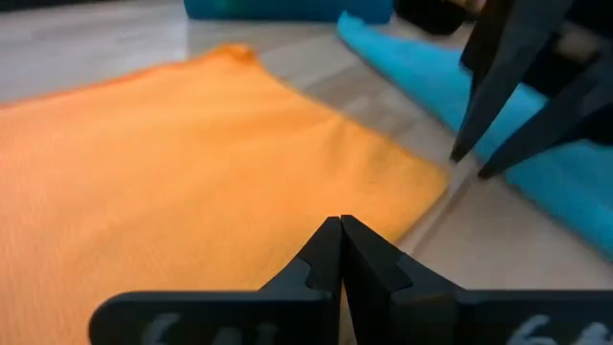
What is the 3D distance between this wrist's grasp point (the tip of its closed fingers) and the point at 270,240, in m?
0.028

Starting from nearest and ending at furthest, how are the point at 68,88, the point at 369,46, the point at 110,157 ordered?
the point at 110,157
the point at 68,88
the point at 369,46

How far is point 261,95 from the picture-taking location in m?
0.212

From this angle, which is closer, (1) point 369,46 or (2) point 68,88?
(2) point 68,88

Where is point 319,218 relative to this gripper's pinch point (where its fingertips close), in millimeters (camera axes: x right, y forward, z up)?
(-6, 21, 1)

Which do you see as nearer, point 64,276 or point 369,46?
point 64,276

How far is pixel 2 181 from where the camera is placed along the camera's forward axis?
0.135 m

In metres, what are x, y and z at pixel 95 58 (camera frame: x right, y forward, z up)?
(-0.170, 0.244, 0.093)

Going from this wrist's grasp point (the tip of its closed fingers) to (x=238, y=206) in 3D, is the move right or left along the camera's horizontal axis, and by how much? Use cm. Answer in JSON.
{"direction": "left", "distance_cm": 4.0}

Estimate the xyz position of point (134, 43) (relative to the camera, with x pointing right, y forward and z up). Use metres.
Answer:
(-0.155, 0.273, 0.117)

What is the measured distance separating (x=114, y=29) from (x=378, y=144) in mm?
291

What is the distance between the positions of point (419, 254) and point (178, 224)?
9.5cm

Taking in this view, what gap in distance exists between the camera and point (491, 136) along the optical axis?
192 mm

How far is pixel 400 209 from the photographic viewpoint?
5.41 inches

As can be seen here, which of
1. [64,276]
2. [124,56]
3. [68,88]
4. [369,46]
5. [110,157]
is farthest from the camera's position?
[369,46]

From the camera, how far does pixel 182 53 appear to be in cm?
26.2

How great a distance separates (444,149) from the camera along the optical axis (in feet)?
0.578

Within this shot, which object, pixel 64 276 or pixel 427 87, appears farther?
pixel 427 87

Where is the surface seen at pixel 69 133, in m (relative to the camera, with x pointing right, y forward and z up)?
(-0.130, 0.166, 0.023)

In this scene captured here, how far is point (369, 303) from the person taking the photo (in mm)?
71

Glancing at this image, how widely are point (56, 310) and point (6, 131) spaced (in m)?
0.125

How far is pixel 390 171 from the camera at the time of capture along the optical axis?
6.23 inches

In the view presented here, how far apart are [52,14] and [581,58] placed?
0.445 metres

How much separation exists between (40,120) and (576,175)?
29.5 centimetres

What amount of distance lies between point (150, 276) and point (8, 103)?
169 mm

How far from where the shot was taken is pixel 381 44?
0.298 meters

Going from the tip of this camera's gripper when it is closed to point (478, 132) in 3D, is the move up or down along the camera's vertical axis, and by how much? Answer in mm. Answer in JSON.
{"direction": "up", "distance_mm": 37}
